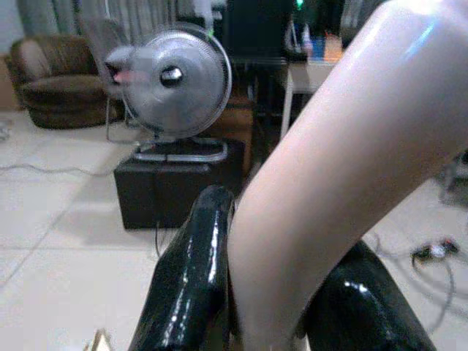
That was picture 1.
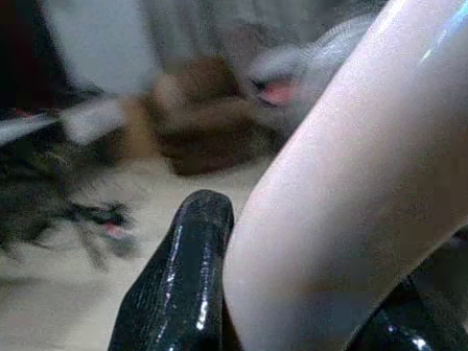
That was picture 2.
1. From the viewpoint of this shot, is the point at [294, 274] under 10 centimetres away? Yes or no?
yes
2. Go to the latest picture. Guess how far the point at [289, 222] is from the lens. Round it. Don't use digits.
six centimetres
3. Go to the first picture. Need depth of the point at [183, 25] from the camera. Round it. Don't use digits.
one hundred six centimetres
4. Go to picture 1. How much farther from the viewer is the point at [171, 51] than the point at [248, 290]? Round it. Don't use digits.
ninety-nine centimetres
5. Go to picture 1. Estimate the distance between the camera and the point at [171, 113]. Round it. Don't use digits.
one hundred eight centimetres
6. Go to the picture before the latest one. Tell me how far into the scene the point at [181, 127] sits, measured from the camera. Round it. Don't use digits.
one hundred nine centimetres
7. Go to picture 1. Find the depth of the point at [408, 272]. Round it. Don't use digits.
one hundred four centimetres
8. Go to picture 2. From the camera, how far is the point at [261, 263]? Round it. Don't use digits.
six centimetres
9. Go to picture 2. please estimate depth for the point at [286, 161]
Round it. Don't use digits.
six centimetres
